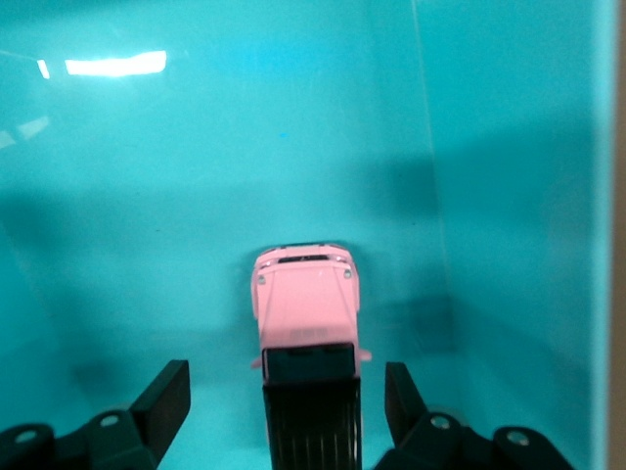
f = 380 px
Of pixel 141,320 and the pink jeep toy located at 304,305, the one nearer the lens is the pink jeep toy located at 304,305.
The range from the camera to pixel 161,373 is 13.9 centimeters.
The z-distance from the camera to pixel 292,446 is 16.1 centimeters.
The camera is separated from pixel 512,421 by 17.6 centimeters.
